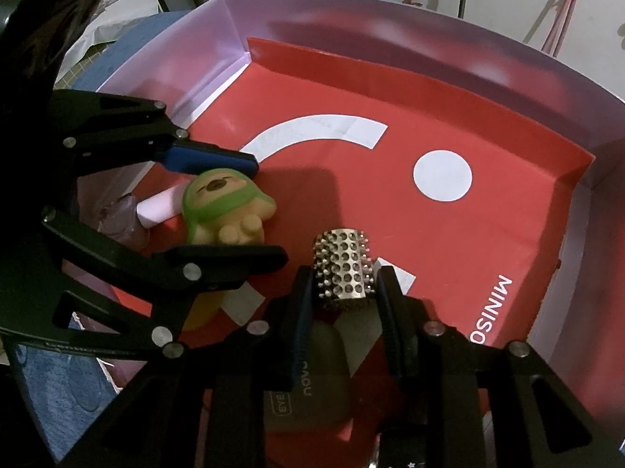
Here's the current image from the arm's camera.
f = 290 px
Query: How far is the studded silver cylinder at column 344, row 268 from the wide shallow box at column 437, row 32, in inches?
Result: 5.0 in
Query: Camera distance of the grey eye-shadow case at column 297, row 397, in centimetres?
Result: 9.1 cm
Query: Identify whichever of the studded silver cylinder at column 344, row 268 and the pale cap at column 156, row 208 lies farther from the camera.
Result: The pale cap
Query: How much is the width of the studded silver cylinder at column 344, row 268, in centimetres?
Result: 2.5 cm
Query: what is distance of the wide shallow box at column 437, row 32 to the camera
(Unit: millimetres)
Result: 127 mm
